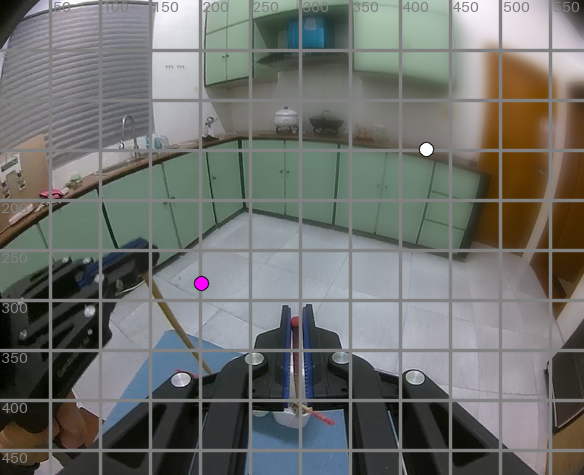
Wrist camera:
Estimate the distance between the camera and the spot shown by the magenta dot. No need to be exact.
5 ft
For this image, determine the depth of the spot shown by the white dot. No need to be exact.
6 ft
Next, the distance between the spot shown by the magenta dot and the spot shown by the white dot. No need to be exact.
7 ft
